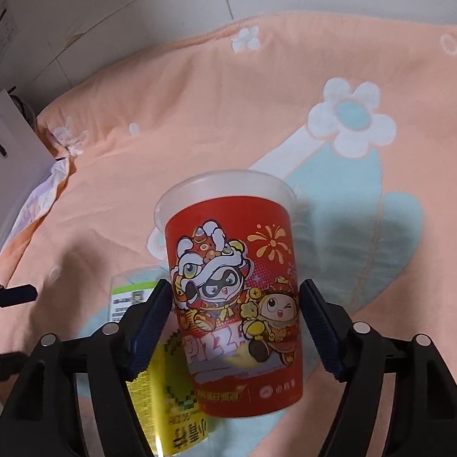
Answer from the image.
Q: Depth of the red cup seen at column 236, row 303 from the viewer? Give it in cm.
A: 9.0 centimetres.
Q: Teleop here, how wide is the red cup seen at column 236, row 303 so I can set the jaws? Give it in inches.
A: Best guess: 2.3 inches.
